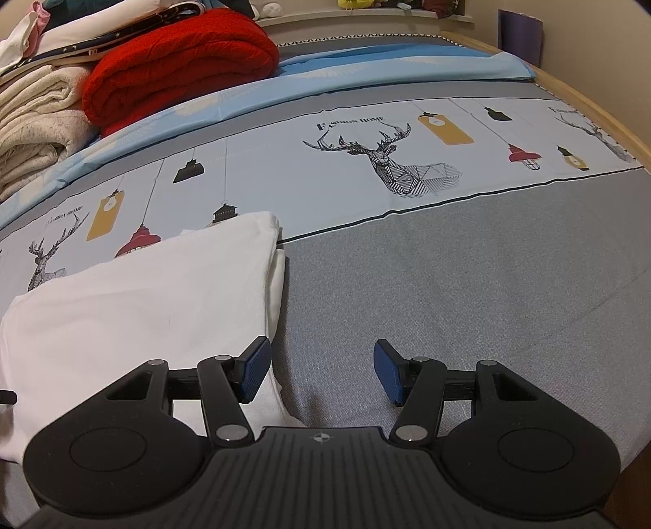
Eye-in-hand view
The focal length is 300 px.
pixel (276, 39) observed depth - 977 millimeters
pixel (276, 39) to pixel (147, 140) dist - 816 millimeters
range delta pixel (147, 140) minus pixel (471, 200) - 224 millimeters
nearest to cam (pixel (532, 282)|pixel (274, 142)) - pixel (532, 282)
Euclidean distance pixel (274, 142) to pixel (471, 200) - 328 millimeters
